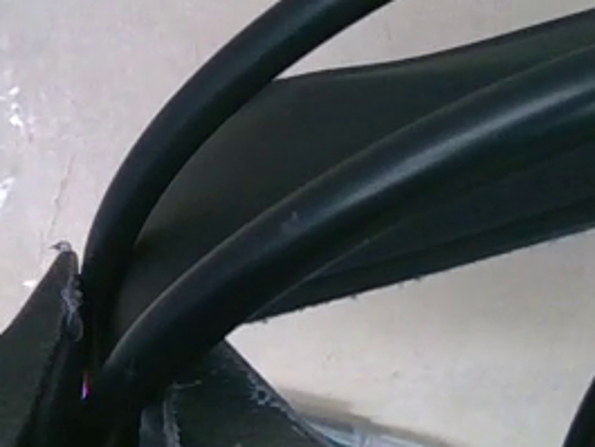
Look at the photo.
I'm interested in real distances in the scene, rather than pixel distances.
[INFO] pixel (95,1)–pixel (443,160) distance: 30.1 cm
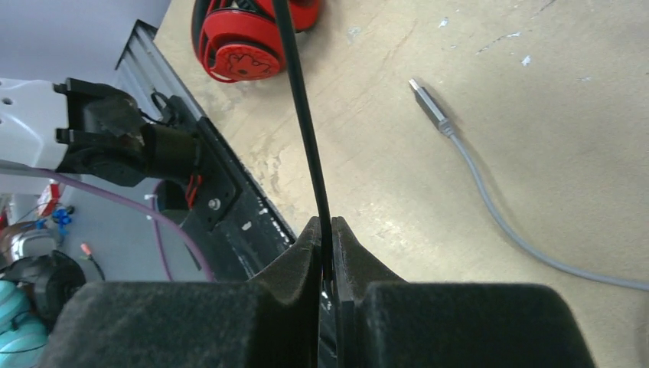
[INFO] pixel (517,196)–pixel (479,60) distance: 10.4 cm
